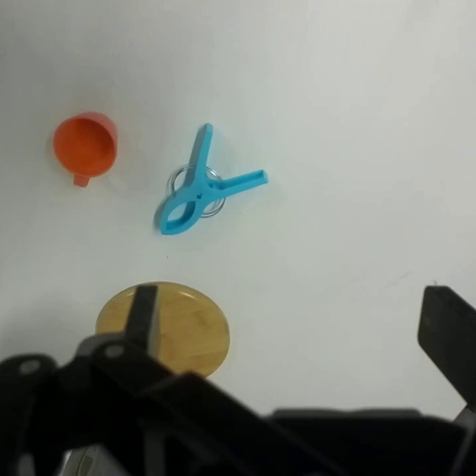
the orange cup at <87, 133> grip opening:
6.1 cm
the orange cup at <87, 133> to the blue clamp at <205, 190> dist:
12.4 cm
